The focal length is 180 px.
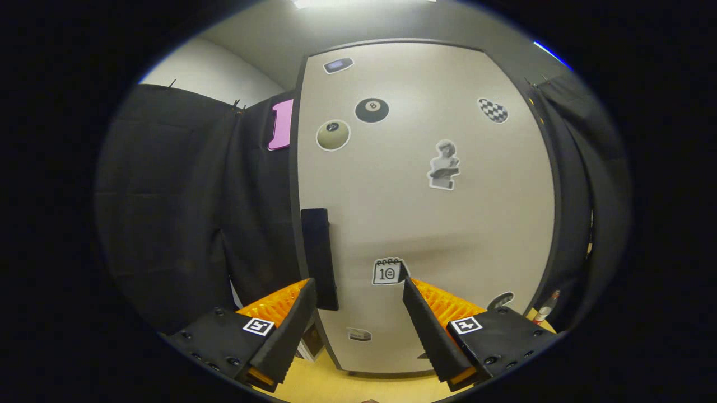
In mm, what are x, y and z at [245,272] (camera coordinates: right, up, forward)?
(-521, -322, 646)

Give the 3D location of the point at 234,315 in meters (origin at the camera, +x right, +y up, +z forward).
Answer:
(-0.071, -0.067, 0.065)

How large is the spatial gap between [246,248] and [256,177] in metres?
0.342

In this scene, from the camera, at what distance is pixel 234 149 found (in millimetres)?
666

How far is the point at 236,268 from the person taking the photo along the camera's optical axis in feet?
2.081

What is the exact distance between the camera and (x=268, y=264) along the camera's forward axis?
0.645m

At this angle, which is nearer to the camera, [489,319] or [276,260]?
[489,319]

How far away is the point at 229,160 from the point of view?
0.668 m

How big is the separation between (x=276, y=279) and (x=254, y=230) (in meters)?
0.246

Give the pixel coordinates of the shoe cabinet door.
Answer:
[426,213]

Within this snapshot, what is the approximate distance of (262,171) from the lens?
0.652 metres

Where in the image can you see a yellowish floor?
[347,386]

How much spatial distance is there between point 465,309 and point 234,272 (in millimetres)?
874

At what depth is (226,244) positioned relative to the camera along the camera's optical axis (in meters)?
0.649

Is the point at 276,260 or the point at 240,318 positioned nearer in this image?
the point at 240,318

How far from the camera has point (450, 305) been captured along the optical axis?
0.307 feet

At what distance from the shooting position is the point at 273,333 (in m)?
0.062

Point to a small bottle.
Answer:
(546, 308)

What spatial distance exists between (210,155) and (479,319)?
1012mm

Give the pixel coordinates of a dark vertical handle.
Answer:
(320, 258)
